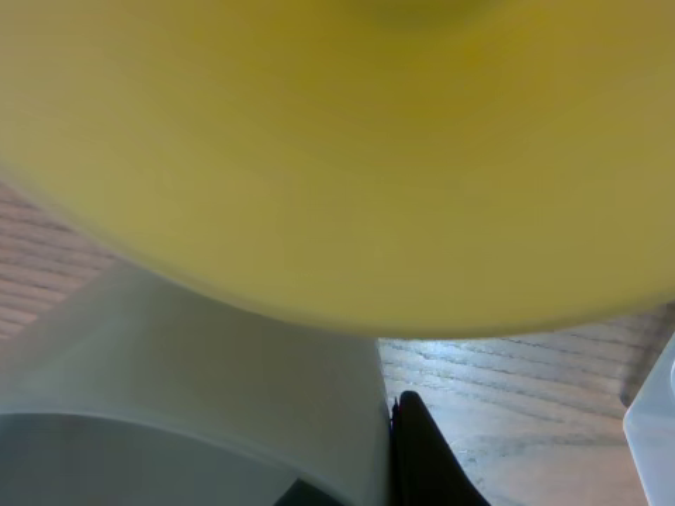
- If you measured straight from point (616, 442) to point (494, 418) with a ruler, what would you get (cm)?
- 4.9 cm
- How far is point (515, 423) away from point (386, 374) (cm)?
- 5.4 cm
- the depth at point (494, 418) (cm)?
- 16.5 cm
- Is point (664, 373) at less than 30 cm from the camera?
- yes
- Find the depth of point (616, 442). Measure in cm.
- 16.4 cm
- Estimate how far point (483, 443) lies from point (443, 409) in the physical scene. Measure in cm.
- 2.6 cm
